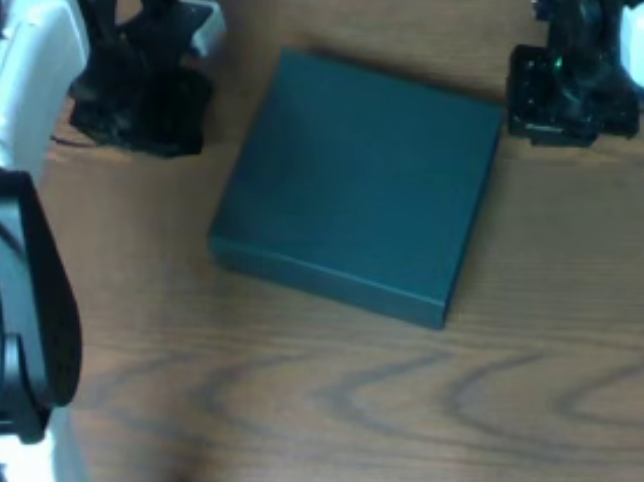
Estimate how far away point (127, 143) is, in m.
0.82
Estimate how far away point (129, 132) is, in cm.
81.0
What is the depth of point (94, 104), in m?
0.76
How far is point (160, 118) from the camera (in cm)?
80.9
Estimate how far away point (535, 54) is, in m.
0.82
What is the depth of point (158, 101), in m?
0.80
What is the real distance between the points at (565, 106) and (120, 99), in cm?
32.4
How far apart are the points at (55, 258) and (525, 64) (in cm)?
41.0
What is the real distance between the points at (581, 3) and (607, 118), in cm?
18.0
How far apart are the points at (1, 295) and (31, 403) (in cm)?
6.0
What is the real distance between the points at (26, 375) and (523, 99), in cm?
43.0
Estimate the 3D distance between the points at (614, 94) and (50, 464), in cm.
44.7
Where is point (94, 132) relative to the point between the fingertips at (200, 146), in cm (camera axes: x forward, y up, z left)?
-7.9, 0.5, 6.5
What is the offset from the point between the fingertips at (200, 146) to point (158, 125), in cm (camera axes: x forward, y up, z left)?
-10.3, 0.8, 1.0
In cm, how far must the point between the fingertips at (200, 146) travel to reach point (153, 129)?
10.4
